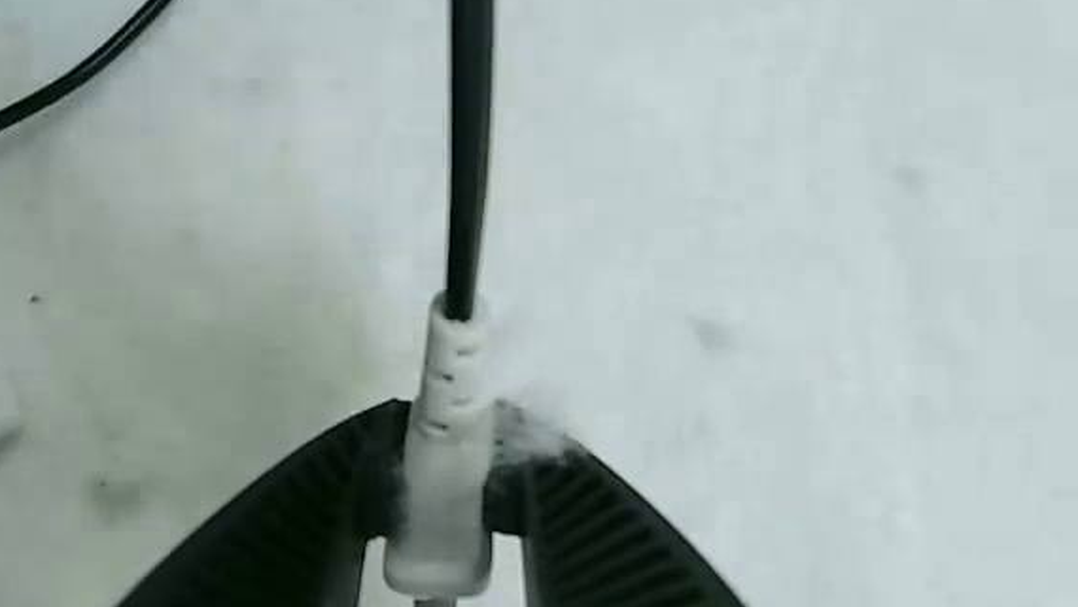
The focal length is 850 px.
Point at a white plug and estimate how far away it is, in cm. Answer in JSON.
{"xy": [437, 554], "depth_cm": 12.4}
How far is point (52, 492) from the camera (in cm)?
17.5
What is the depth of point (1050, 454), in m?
0.167
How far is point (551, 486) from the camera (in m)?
0.118
